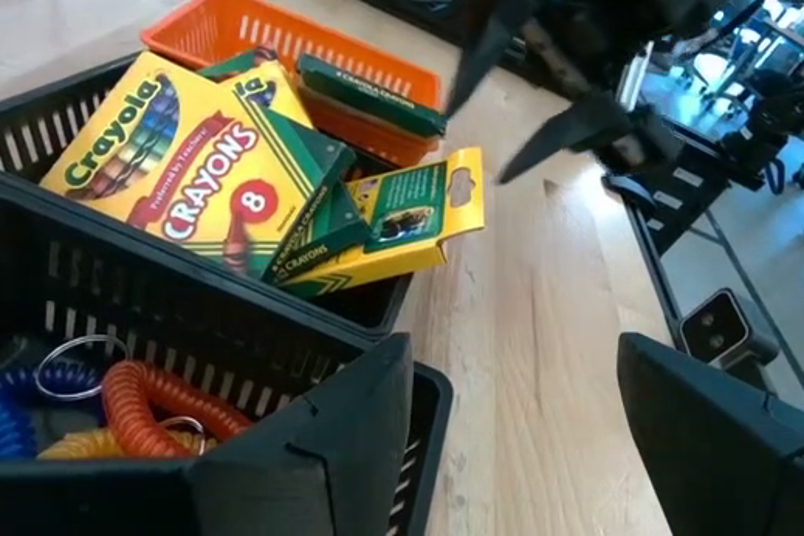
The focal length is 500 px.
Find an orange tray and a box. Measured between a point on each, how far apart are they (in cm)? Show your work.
Orange tray: pixel (226, 22), depth ~ 30.7 cm
Box: pixel (186, 161), depth ~ 19.3 cm
Difference across the image ~ 11.6 cm
Depth difference = 30.7 - 19.3 = 11.4 cm
Distance = sqrt(difference across the image**2 + depth difference**2) = sqrt(11.6**2 + 11.4**2) = 16.3 cm
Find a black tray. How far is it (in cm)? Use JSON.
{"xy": [6, 146], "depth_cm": 17.7}
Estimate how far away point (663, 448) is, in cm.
8.7
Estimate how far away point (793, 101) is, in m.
0.651
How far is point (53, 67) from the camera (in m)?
0.282
